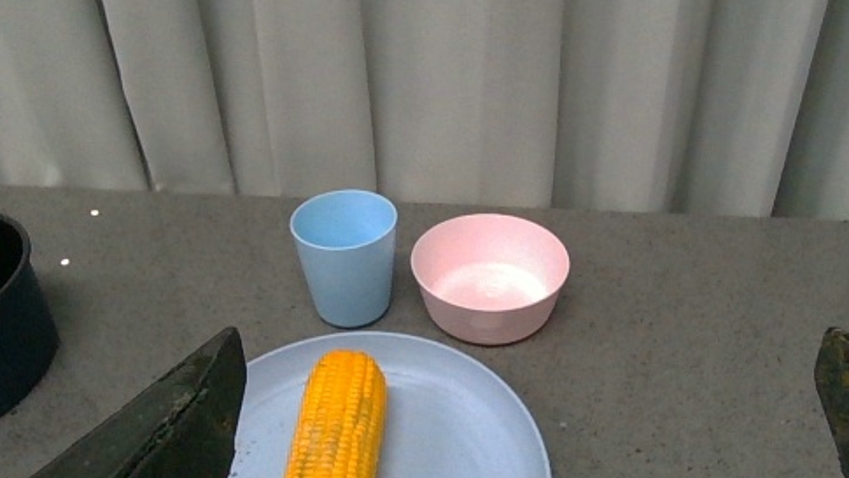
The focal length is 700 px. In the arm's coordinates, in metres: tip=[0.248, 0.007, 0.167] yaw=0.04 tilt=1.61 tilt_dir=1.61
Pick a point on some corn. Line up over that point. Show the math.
Corn: pixel (328, 468)
Going straight down, the gripper lands: below the picture
Gap right in the picture ≈ -0.081 m
Gap up in the picture ≈ 0.176 m
Picture right, in the arm's axes = (cos(yaw), sin(yaw)) = (cos(0.04), sin(0.04)) = (0.999, 0.040)
Picture up, in the arm's axes = (-sin(yaw), cos(yaw)) = (-0.040, 0.999)
Move = gap right × picture right + gap up × picture up = -0.081 × (0.999, 0.040) + 0.176 × (-0.040, 0.999) = (-0.088, 0.173) m
Goal = tip + move = (0.248, 0.007) + (-0.088, 0.173) = (0.160, 0.180) m
Distance to move = √((-0.088)² + 0.173²) = 0.194 m
Lined up to begin with (within 0.02 m)? 0.194 ≥ 0.02, so no
